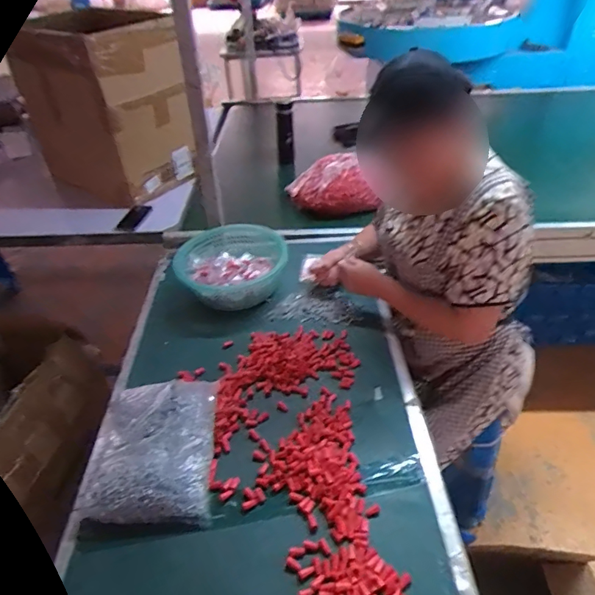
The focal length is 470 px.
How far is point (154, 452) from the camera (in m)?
0.78
